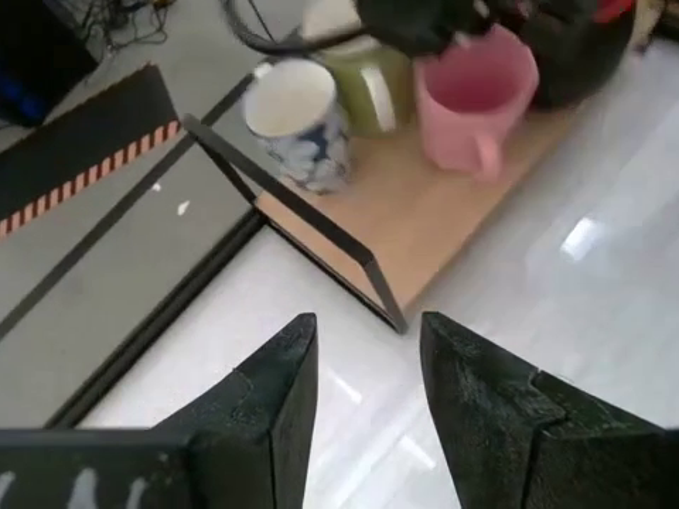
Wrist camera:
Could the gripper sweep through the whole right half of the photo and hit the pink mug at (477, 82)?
Yes

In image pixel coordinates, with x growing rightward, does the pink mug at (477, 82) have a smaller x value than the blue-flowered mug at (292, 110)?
No

